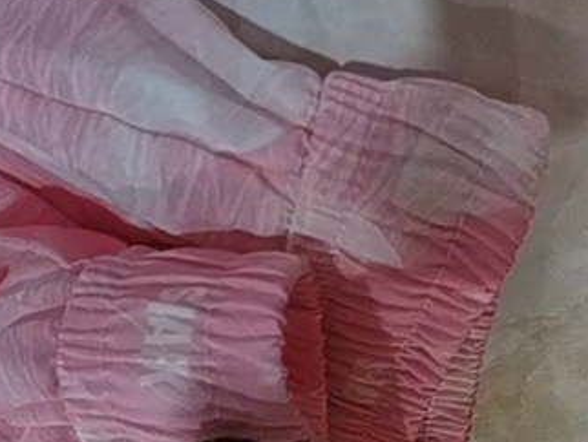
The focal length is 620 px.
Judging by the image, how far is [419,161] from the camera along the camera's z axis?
10.2 cm

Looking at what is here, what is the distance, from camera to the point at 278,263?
0.345 feet

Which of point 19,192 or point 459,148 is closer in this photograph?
point 459,148

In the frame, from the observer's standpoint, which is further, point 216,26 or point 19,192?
point 19,192

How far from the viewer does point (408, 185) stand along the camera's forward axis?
0.104 meters

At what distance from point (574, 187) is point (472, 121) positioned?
0.036 m

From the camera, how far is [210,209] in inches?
4.40

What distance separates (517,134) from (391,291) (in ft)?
0.116

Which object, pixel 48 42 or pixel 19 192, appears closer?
pixel 48 42

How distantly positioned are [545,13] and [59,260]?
4.26 inches

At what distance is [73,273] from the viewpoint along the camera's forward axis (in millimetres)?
123

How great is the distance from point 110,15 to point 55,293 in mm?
58

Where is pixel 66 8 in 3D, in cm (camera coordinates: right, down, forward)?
(-4.2, -3.9, 10.5)

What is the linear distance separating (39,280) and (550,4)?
4.56 inches

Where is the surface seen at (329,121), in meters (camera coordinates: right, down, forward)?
(0.006, -0.016, 0.102)

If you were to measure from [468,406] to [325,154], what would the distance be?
0.075 m

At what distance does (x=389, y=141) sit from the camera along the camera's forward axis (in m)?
0.102

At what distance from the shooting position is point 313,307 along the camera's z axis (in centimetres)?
10.9

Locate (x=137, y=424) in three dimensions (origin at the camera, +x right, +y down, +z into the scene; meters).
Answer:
(-0.026, 0.035, 0.101)

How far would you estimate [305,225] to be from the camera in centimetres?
10.8

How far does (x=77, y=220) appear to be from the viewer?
12.9 cm
